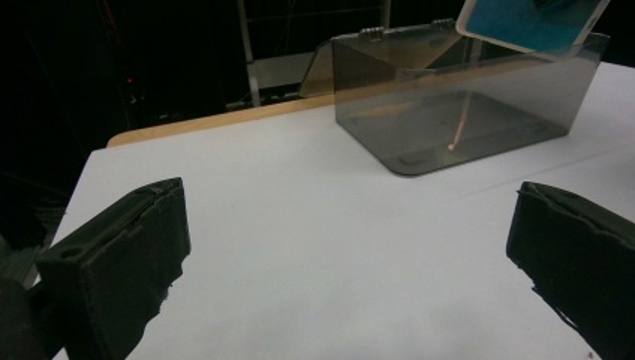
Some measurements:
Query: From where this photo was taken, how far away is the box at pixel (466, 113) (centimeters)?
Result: roughly 28.2 centimeters
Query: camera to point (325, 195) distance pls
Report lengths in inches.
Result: roughly 11.3 inches
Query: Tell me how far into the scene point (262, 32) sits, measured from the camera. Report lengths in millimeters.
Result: roughly 1742 millimeters
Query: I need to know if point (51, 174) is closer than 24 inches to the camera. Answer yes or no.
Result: no
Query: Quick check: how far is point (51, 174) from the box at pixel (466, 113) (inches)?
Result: roughly 58.5 inches
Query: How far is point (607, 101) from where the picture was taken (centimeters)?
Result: roughly 42.6 centimeters
